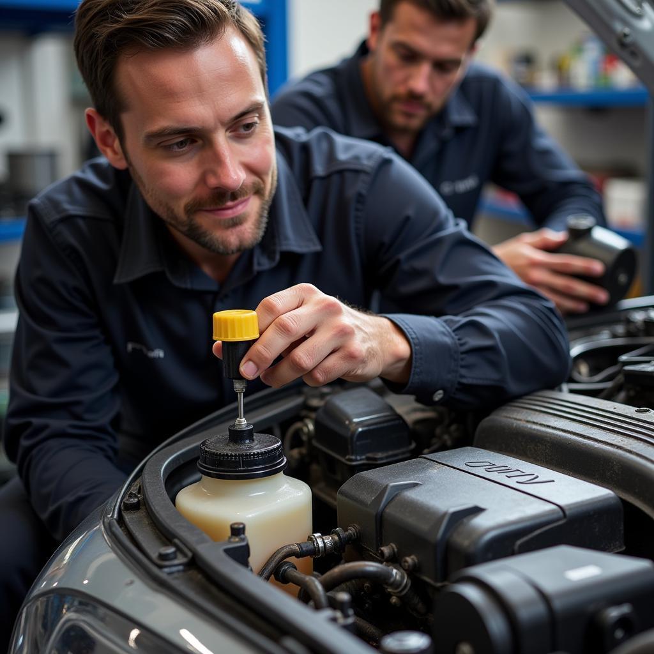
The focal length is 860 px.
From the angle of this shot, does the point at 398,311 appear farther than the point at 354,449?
Yes

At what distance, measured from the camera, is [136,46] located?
1.08 meters

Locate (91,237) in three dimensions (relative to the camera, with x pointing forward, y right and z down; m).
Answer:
(1.27, -0.35, -0.13)

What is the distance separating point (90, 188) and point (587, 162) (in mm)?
2995

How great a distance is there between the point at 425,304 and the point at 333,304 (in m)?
0.36

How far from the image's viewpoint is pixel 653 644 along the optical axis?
51 centimetres

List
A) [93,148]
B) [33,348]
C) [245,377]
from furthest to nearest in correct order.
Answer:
[93,148], [33,348], [245,377]

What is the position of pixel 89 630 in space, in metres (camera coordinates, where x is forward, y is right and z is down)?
(0.69, -0.19, 0.24)

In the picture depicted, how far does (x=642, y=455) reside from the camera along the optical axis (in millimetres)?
763

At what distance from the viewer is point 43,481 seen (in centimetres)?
112

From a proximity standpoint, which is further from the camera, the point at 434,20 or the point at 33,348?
the point at 434,20

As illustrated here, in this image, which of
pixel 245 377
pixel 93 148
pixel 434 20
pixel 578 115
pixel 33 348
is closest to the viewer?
pixel 245 377

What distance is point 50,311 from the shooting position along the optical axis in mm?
1239

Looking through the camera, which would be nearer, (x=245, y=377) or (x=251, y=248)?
(x=245, y=377)

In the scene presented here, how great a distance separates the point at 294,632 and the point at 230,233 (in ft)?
2.23

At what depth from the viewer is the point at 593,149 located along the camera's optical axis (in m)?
3.88

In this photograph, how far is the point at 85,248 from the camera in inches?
49.5

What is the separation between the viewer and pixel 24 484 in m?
1.19

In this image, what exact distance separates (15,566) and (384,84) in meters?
1.30

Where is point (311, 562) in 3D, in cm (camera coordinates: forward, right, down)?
(80, -1, 22)

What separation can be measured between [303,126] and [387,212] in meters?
0.70

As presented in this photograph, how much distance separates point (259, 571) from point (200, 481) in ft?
0.38

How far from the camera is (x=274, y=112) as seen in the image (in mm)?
1937
